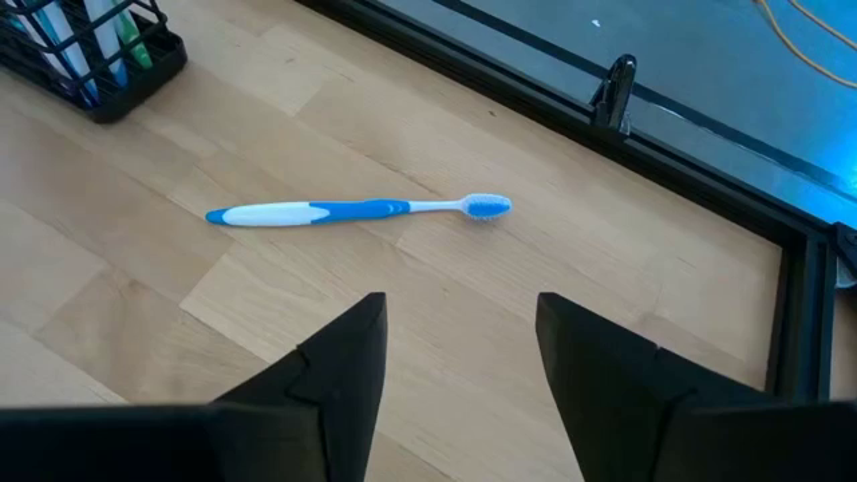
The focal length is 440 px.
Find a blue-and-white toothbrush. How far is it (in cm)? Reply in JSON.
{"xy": [359, 212], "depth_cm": 26.1}
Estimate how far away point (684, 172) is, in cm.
30.0
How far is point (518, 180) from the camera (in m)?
0.298
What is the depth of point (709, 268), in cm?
28.6
